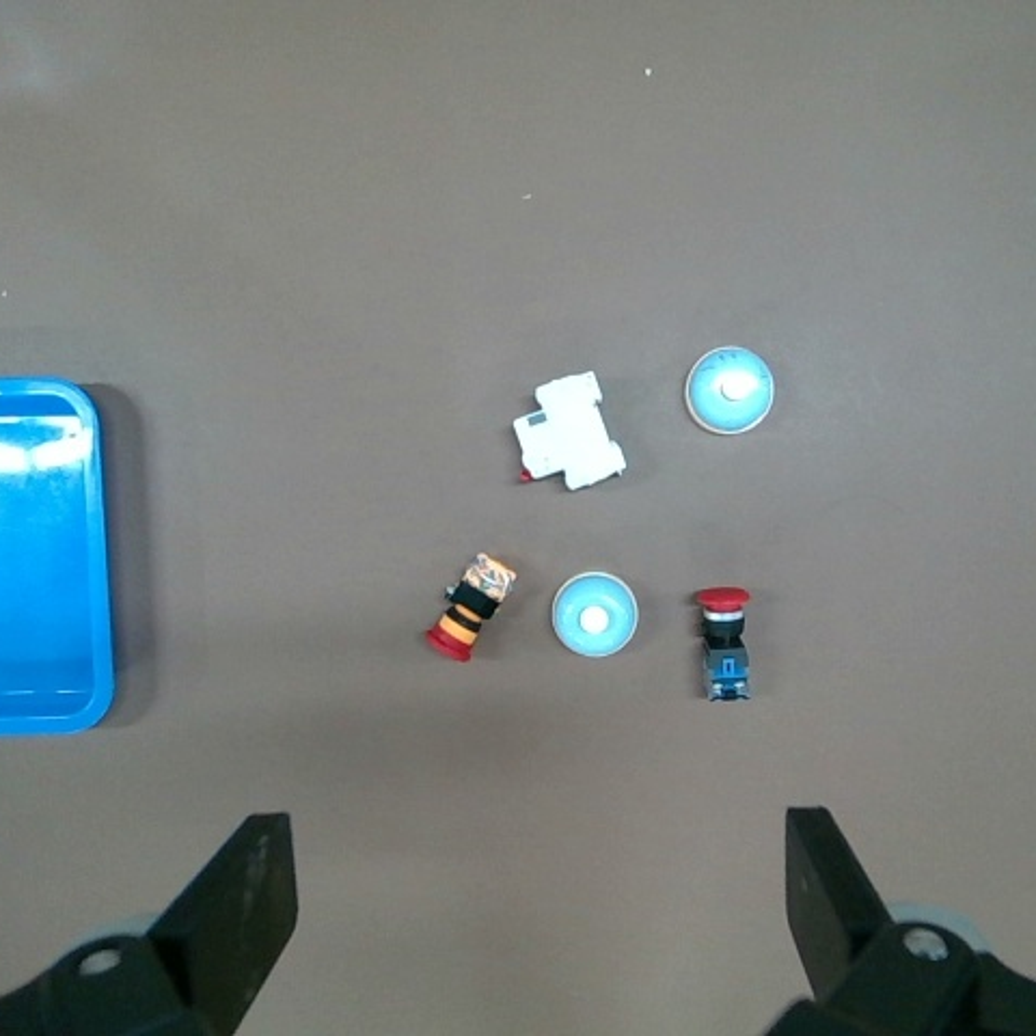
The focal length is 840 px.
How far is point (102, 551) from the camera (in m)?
0.607
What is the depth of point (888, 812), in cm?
63.9
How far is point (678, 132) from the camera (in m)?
0.615
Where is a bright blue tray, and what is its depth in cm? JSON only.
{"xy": [1, 501], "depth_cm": 63.5}
